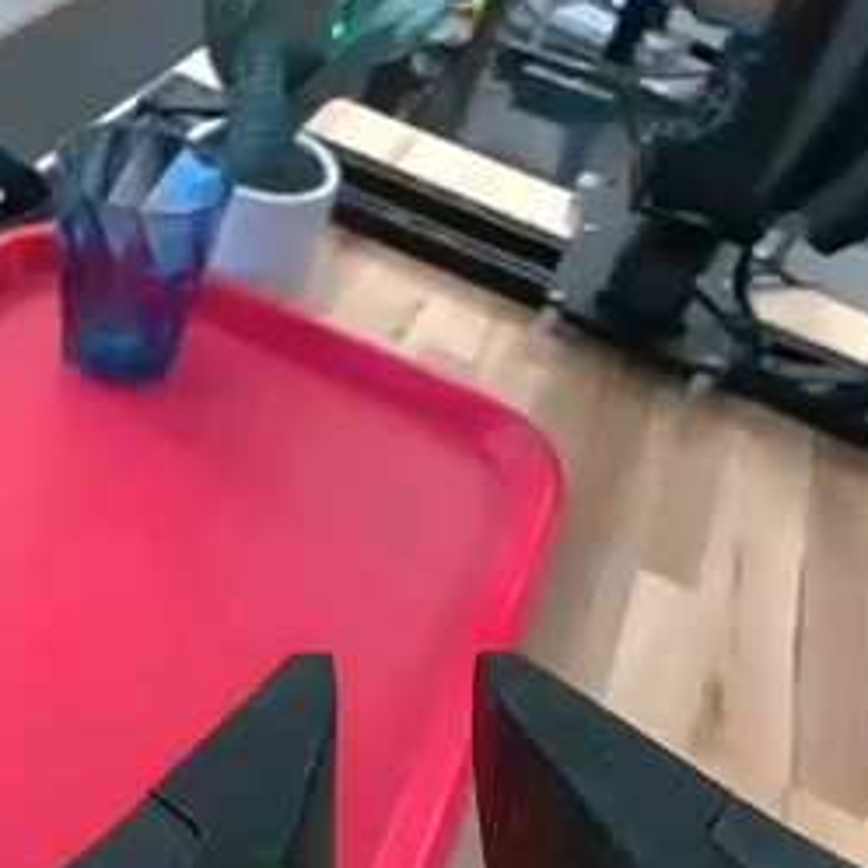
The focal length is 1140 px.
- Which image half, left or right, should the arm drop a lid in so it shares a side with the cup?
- Left
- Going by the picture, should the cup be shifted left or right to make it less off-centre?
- Right
